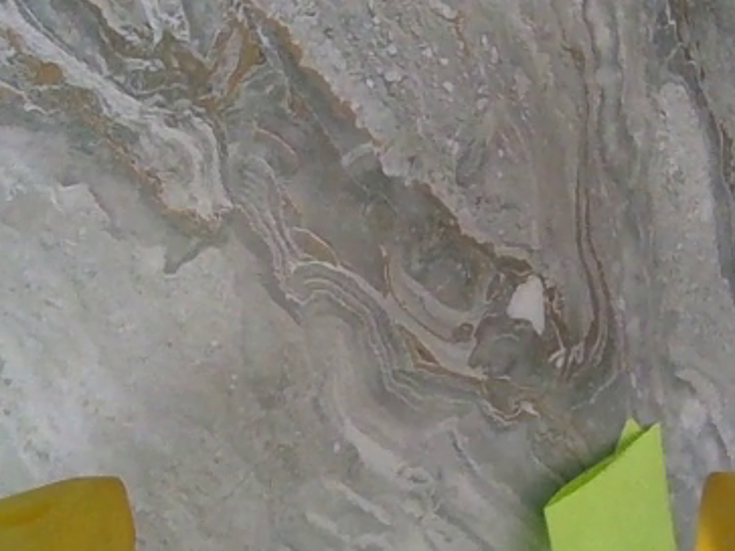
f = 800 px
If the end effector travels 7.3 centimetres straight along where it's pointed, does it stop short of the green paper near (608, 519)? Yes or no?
yes

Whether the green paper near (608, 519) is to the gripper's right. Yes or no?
yes

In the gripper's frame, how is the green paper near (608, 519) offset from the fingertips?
right 7.7 centimetres / down 16.3 centimetres / forward 15.8 centimetres

